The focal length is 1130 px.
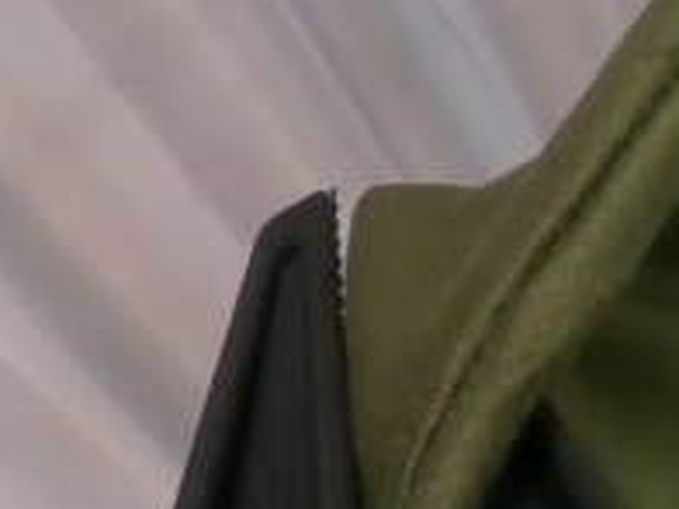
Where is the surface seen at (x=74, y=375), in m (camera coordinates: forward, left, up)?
(1.252, 0.297, -0.137)

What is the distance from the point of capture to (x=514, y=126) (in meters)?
1.397

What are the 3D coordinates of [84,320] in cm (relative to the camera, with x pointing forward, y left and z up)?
(123.7, 28.2, -7.4)

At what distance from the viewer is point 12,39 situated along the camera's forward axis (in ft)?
3.524

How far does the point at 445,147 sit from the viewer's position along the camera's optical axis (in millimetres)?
1366

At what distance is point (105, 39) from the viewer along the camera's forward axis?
1.126 m

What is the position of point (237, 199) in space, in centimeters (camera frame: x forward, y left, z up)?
(128.4, 11.6, 6.2)

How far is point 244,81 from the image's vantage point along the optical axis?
121.6 centimetres

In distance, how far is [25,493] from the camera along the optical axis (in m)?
1.277

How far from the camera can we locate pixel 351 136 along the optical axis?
4.231 feet

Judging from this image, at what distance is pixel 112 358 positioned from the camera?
127.2 cm

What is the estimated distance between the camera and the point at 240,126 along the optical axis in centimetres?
124.4
